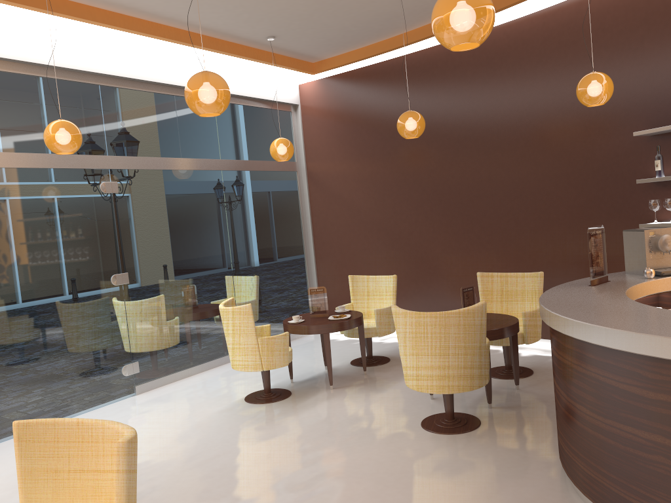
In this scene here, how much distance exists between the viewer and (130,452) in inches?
83.8

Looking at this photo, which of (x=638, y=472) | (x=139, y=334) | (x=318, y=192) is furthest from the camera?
(x=318, y=192)

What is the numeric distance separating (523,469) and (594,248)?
160cm

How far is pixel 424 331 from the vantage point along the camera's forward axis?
4.33 meters

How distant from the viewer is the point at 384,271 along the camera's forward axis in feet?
27.1

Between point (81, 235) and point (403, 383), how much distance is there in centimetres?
364

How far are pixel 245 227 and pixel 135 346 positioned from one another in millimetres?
2234

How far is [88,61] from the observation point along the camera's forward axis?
6040 millimetres

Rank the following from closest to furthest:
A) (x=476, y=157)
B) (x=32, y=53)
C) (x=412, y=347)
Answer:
(x=412, y=347)
(x=32, y=53)
(x=476, y=157)

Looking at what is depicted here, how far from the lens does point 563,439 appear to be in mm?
3492

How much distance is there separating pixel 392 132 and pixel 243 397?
4080mm

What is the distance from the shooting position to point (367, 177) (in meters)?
8.26

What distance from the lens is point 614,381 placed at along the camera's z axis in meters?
2.85

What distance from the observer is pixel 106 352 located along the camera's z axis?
20.2 ft

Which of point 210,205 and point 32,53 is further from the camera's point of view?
point 210,205

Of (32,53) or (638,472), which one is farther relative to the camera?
(32,53)

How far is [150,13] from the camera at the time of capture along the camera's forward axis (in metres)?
5.94

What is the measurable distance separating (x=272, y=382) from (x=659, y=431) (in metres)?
4.42

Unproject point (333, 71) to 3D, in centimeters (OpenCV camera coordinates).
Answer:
(-3, -264, 853)

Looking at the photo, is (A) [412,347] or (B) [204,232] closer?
(A) [412,347]

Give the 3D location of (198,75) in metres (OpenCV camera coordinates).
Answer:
(-0.88, -1.13, 3.72)

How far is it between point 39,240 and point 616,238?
5.78 m

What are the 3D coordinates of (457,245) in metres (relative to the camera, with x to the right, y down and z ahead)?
(1.57, -0.08, 7.49)
